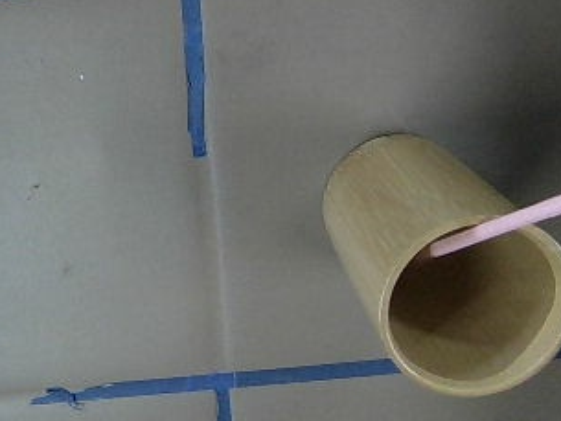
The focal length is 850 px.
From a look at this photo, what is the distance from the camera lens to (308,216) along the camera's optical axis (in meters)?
0.479

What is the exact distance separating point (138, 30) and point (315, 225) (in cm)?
14.6

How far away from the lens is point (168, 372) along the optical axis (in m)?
0.502

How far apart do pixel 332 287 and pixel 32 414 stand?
0.192 meters

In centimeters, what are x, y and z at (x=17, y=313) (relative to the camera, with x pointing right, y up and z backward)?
(-15.0, -6.0, -47.9)

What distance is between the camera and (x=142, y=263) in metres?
0.477

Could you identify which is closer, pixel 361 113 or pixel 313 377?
pixel 361 113

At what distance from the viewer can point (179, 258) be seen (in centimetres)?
47.9

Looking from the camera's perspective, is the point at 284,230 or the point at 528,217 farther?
the point at 284,230

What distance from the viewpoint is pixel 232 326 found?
49.7 centimetres

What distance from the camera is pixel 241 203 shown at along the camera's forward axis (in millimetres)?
472

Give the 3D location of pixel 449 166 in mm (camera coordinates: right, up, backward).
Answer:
(80, 22, -419)

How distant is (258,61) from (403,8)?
80 mm

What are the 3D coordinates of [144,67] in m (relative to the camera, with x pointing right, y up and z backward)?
(-0.071, 0.076, -0.440)

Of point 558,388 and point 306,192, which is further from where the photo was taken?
point 558,388

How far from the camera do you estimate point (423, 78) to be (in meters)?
0.461

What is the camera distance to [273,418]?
1.705 ft

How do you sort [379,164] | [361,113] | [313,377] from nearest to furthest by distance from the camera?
[379,164] → [361,113] → [313,377]

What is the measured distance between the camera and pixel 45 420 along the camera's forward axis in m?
0.504

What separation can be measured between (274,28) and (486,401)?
0.256m

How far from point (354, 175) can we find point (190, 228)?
96 millimetres

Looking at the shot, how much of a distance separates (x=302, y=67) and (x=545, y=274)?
15.8cm

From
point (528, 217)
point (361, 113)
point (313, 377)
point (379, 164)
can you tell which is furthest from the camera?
point (313, 377)
